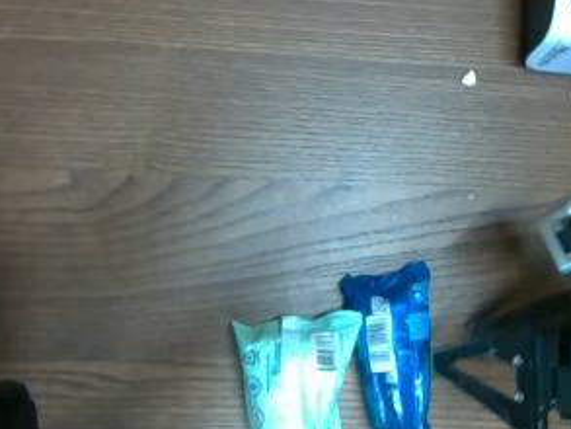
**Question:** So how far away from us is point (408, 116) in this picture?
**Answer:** 18.1 in

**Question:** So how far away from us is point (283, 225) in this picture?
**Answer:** 17.6 in

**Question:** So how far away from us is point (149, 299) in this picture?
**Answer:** 17.1 in

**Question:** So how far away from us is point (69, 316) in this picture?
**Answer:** 17.0 in

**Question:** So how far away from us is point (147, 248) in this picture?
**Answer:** 17.2 in

